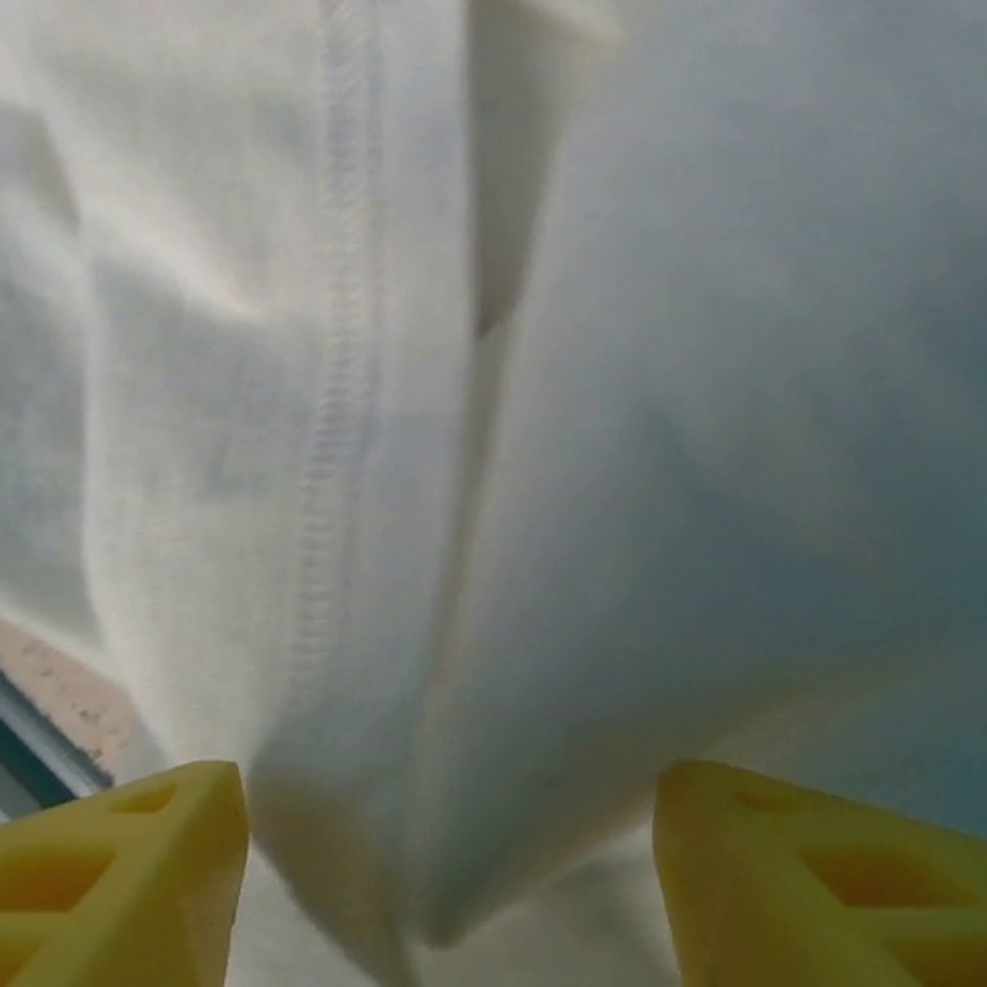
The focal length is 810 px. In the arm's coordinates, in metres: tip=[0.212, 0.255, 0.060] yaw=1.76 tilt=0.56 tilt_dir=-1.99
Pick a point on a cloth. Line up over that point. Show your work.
Cloth: pixel (445, 543)
Where the gripper would land: (448, 800)
Offset right in the image ≈ -0.006 m
Offset up in the image ≈ 0.028 m
Image right, in the arm's axes = (cos(yaw), sin(yaw)) = (cos(1.76), sin(1.76)) = (-0.188, 0.982)
Image up, in the arm's axes = (-sin(yaw), cos(yaw)) = (-0.982, -0.188)
Move = offset right × image right + offset up × image up = -0.006 × (-0.188, 0.982) + 0.028 × (-0.982, -0.188) = (-0.026, -0.011) m
New position = tip + move = (0.212, 0.255) + (-0.026, -0.011) = (0.186, 0.244) m
Distance to move = √((-0.026)² + (-0.011)²) = 0.028 m
Already lined up (within 0.02 m)? 0.028 ≥ 0.02, so no
